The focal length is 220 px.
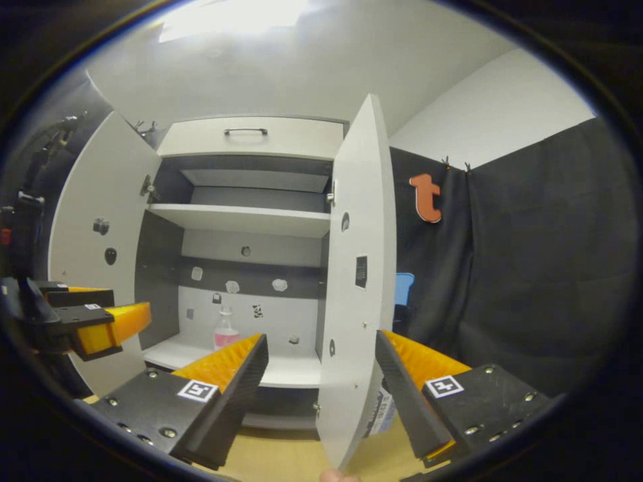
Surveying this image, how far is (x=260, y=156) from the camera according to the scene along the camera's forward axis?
472 millimetres

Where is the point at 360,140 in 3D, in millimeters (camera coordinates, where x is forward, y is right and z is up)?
(298, 60, 179)

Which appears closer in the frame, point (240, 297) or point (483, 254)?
point (240, 297)

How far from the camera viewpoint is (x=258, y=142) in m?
0.461

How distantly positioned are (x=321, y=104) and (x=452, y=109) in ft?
3.535

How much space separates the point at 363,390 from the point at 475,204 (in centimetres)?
116.2

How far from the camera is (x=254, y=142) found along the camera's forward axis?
1.507 ft

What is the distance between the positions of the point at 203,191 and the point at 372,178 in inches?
25.49

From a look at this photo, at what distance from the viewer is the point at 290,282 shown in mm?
667

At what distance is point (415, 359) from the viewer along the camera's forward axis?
0.097m

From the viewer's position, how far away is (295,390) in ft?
1.495

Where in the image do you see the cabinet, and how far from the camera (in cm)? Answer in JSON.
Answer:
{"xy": [244, 218], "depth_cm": 49.9}

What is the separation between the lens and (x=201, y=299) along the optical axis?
0.600m

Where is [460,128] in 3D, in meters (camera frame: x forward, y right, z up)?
(1.086, 0.978, 0.903)

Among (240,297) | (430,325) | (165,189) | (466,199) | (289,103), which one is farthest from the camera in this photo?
(289,103)

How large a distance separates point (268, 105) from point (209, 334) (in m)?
1.877

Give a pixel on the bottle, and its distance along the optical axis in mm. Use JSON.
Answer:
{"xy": [224, 332], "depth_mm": 401}

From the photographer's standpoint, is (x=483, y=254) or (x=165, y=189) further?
(x=483, y=254)

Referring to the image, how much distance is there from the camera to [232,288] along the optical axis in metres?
0.628
